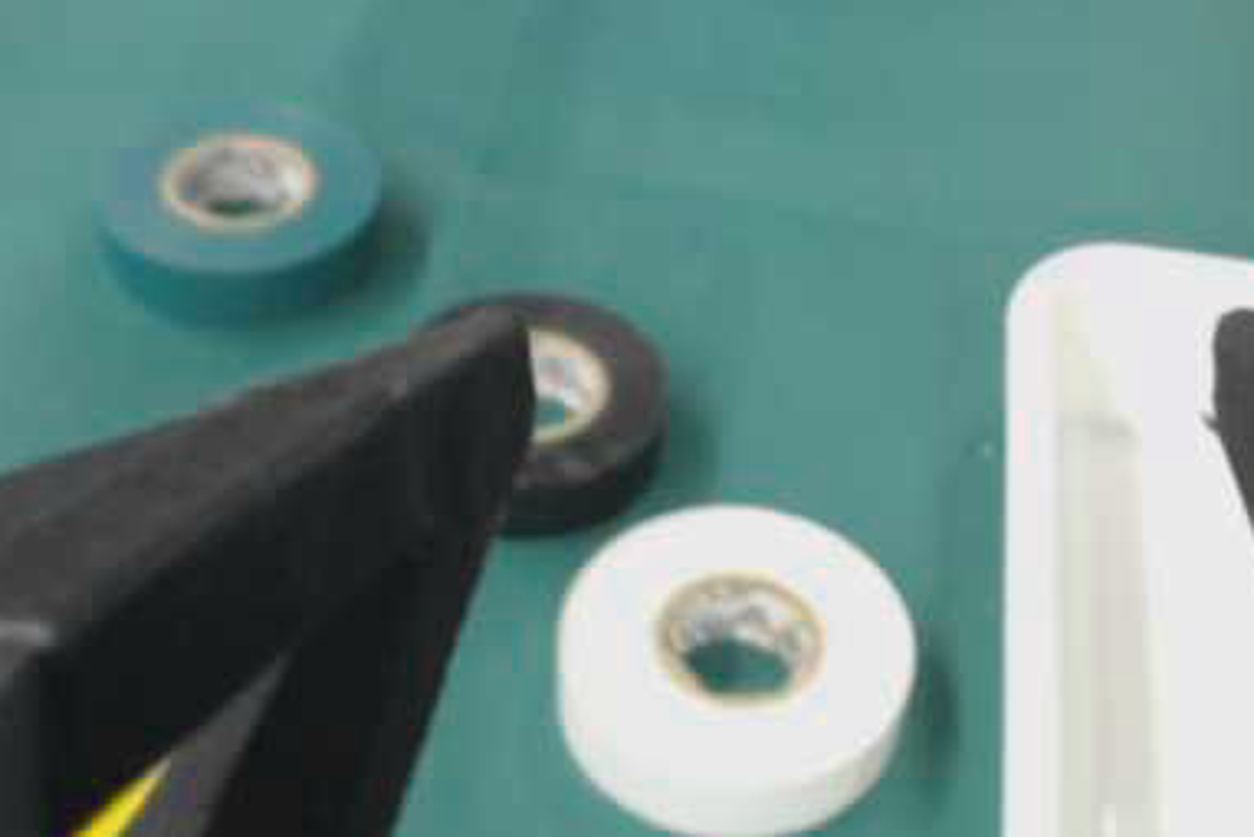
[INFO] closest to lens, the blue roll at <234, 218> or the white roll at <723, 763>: white roll
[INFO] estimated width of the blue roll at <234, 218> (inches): 2.6
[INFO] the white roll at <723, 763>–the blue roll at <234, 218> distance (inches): 8.1
